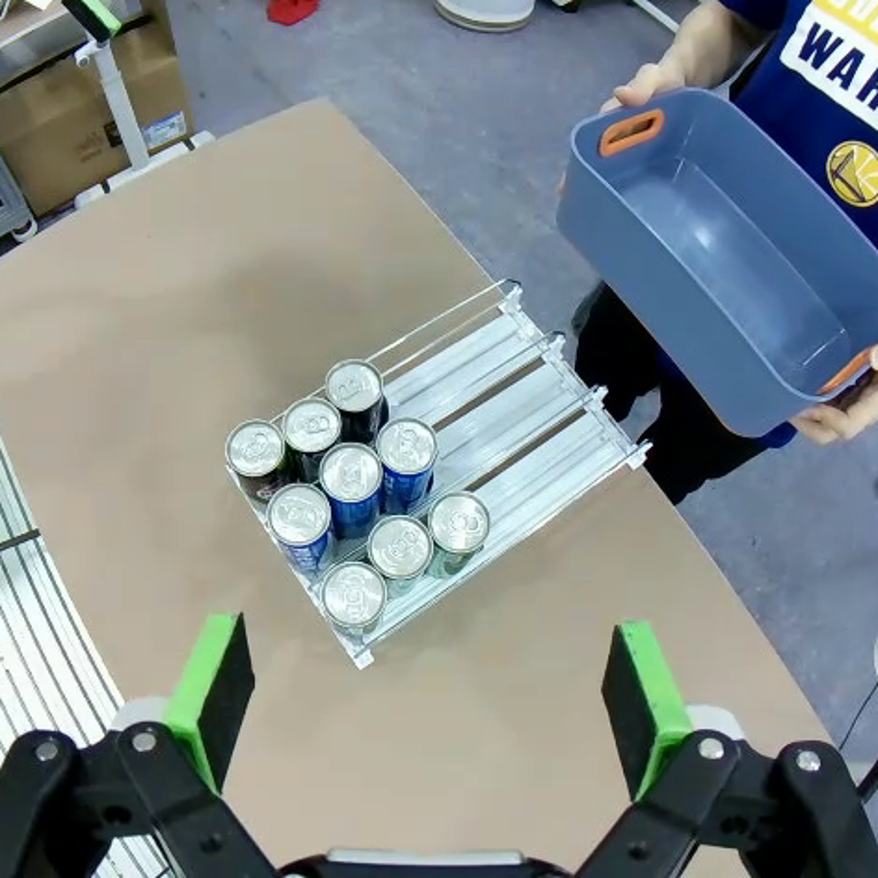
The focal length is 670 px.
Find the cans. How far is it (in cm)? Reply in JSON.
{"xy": [354, 486], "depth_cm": 54.0}
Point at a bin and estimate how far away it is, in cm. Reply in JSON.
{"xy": [735, 263], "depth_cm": 55.0}
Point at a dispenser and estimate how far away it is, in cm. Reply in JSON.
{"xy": [540, 384], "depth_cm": 73.7}
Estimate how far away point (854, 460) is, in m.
1.768
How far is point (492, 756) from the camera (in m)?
0.604
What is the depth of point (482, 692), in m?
0.624
